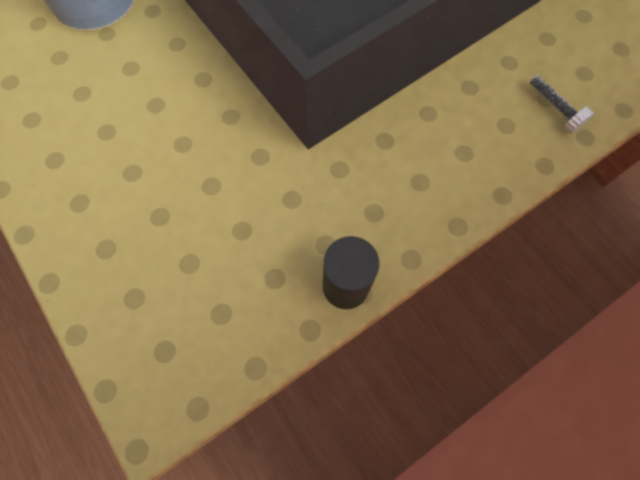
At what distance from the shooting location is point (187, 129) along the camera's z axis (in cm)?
33.1

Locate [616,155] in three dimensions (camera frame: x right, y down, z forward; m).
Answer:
(0.719, -0.205, 1.132)

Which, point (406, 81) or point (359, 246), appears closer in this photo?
point (359, 246)

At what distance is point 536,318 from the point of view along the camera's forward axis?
110.9 centimetres

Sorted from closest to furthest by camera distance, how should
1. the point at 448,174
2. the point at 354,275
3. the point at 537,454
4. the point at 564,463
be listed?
the point at 354,275, the point at 448,174, the point at 564,463, the point at 537,454

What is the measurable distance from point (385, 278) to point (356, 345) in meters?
0.822

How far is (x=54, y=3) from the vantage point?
0.334 m

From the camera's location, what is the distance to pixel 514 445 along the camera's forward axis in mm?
703

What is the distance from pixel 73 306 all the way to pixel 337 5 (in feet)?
0.951

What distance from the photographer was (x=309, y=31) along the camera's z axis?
35.7cm

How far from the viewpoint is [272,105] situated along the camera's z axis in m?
0.336

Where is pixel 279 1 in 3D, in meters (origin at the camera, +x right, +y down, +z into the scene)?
(-0.032, -0.187, 0.366)

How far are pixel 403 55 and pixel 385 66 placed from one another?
0.015m

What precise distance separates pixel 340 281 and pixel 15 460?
110.9 centimetres

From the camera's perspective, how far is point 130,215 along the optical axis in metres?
0.309

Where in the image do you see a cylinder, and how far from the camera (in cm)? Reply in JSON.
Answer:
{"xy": [349, 271], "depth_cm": 24.3}

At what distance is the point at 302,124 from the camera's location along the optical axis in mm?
304

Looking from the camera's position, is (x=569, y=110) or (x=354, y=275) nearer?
(x=354, y=275)
